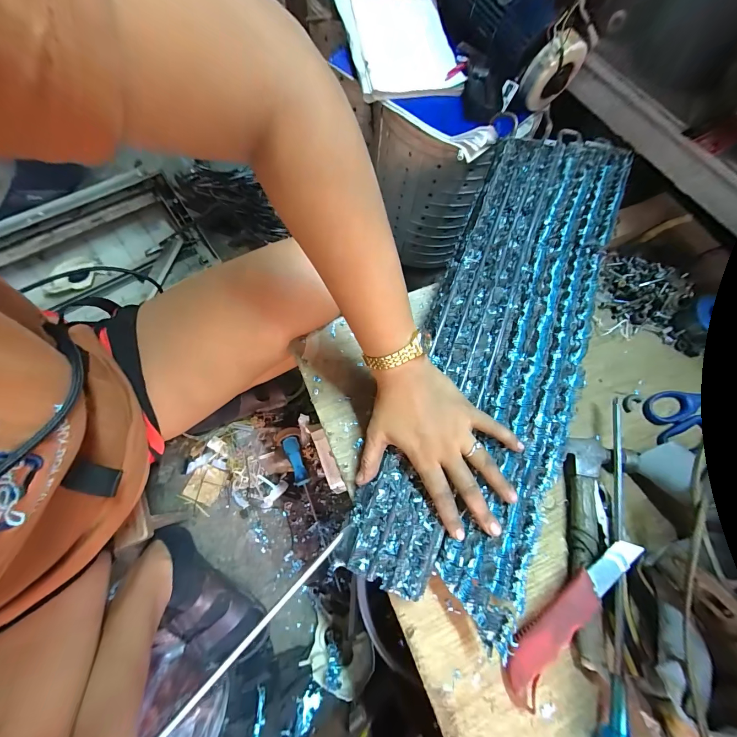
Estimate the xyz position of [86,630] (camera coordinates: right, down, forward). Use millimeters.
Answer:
(-283, 263, 321)

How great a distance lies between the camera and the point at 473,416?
30.0 cm

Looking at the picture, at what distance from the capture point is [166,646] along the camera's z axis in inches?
20.53

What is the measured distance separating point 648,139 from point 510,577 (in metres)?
0.637

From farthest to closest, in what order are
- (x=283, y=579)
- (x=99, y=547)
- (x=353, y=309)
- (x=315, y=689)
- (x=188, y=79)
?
1. (x=283, y=579)
2. (x=315, y=689)
3. (x=99, y=547)
4. (x=353, y=309)
5. (x=188, y=79)

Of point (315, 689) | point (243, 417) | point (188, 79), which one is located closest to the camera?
point (188, 79)

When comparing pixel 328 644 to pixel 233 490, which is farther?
pixel 233 490

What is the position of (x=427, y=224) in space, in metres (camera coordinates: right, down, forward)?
(0.123, -0.303, 0.672)

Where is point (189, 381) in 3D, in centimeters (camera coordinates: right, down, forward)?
(-22.0, 1.6, 39.3)

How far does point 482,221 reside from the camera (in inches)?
16.39

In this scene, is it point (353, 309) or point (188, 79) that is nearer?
point (188, 79)

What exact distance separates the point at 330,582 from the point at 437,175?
0.743 metres

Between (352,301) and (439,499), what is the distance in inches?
7.48

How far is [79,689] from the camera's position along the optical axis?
287 mm

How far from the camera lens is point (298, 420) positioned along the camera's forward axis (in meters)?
0.662

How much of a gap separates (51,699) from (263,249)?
468 mm

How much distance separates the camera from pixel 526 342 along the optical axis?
34.5 cm

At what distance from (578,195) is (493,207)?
0.101 metres

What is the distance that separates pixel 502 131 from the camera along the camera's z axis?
1.529 ft

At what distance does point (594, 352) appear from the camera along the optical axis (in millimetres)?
409

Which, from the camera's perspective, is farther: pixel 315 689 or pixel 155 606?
pixel 315 689

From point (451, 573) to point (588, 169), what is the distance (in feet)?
1.628

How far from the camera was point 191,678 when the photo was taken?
0.494 metres
